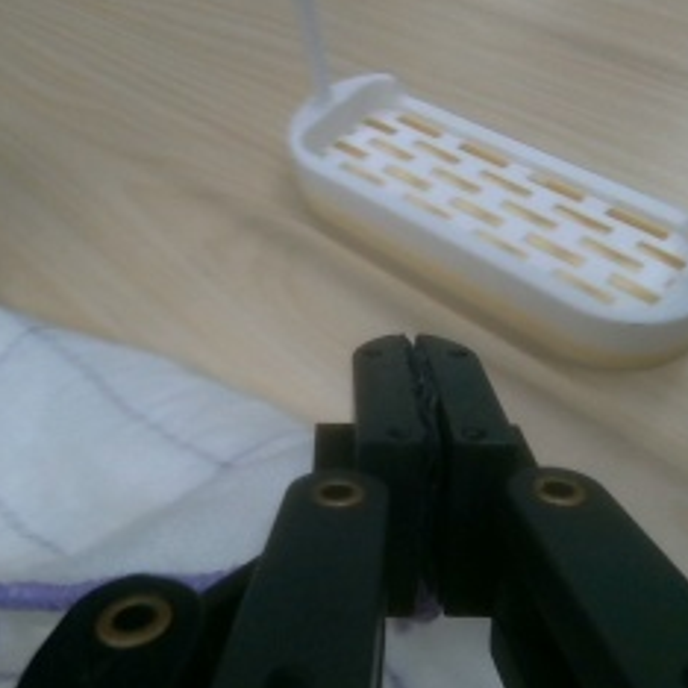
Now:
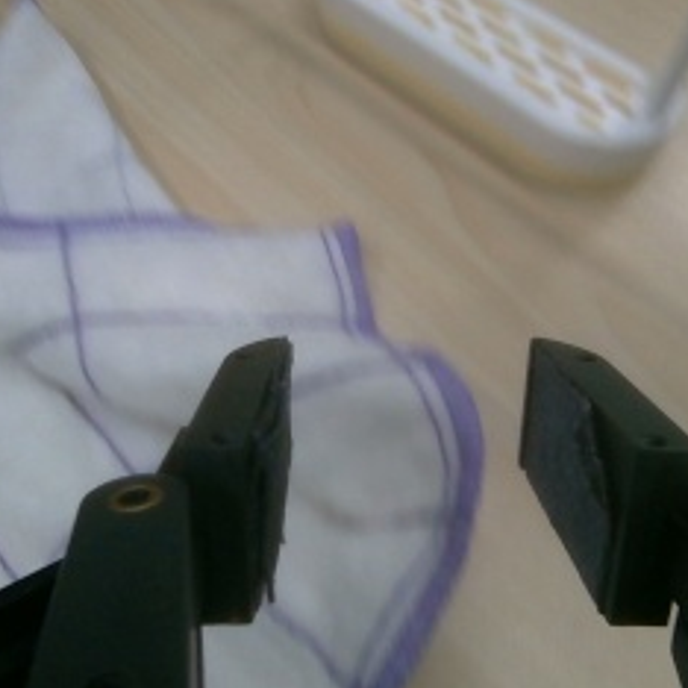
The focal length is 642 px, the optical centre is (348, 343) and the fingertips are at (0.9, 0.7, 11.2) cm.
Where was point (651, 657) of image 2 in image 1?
out of view
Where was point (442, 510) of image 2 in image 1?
out of view
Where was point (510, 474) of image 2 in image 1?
out of view
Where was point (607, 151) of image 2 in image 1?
[654, 324]
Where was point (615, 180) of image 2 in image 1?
[670, 354]
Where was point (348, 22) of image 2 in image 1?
[339, 205]
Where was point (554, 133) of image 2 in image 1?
[586, 312]
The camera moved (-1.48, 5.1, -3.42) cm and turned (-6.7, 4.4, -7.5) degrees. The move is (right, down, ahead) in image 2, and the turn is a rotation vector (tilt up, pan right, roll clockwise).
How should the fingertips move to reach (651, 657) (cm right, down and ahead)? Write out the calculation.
Match in image 1: out of view, so can't triangulate
Depth by eye: about 16.2 cm
Right of the camera = (x - centre x) * depth / focal length = (651 - 348) * 16.2 / 642 = 7.6 cm
Down from the camera = (y - centre y) * depth / focal length = (657 - 343) * 16.2 / 642 = 7.9 cm
Offset = (right, down, depth) - fingertips = (7.6, 7.9, 16.2) - (0.9, 0.7, 11.2) = (6.7, 7.2, 5.0) cm
If I closed now, would that point be between the fingertips? no
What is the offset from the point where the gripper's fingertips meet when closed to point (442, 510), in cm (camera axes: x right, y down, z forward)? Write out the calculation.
Match in image 1: out of view, so can't triangulate
Depth by eye: about 18.0 cm
Right of the camera = (x - centre x) * depth / focal length = (442 - 348) * 18.0 / 642 = 2.6 cm
Down from the camera = (y - centre y) * depth / focal length = (510 - 343) * 18.0 / 642 = 4.7 cm
Offset = (right, down, depth) - fingertips = (2.6, 4.7, 18.0) - (0.9, 0.7, 11.2) = (1.7, 4.0, 6.8) cm
If I closed now, would that point be between the fingertips? no
